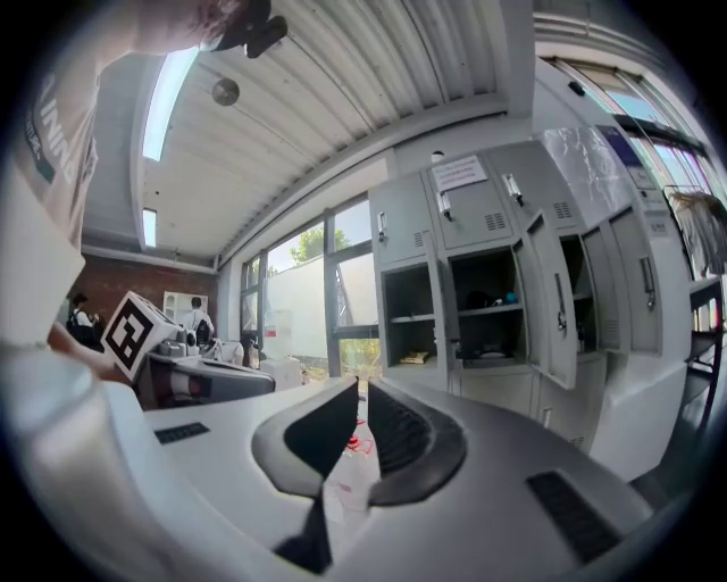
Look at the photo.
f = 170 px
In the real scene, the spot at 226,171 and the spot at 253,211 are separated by 841 millimetres, point to point.
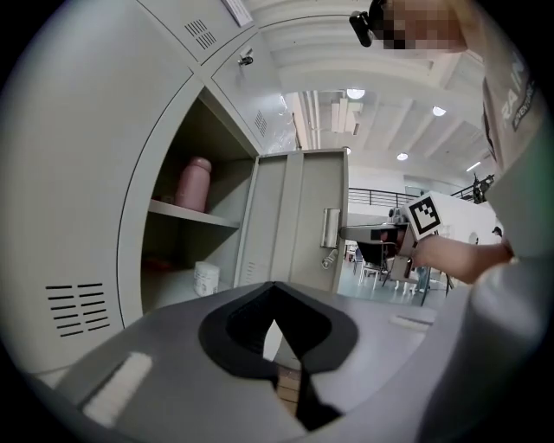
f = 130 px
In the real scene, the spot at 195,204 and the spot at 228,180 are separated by 156 millimetres, point to point.
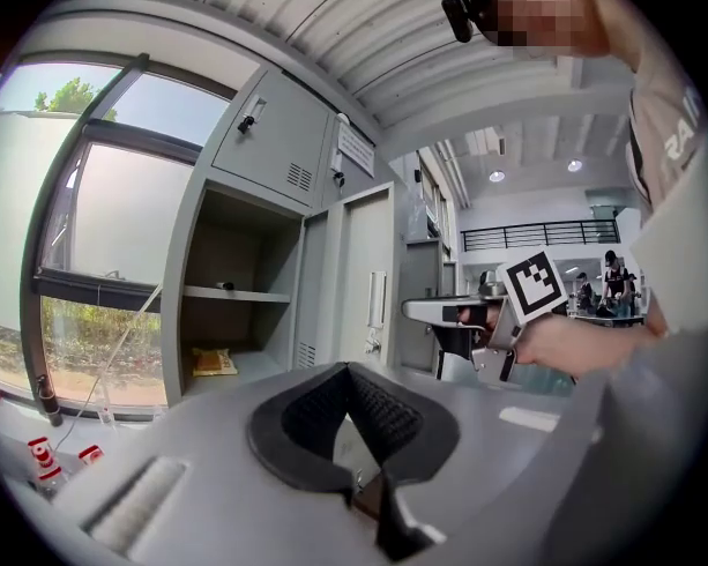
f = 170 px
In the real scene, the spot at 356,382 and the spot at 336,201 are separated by 531 millimetres, point to point.
